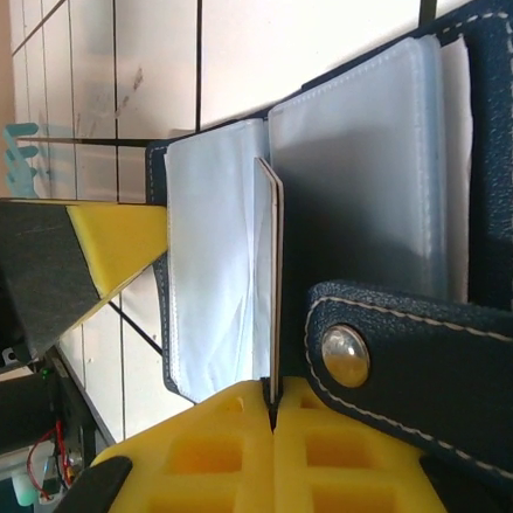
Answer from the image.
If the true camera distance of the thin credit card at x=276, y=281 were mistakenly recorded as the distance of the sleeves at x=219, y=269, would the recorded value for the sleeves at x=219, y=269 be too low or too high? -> too low
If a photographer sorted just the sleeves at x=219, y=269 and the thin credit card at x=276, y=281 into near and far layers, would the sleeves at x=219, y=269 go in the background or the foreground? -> the background
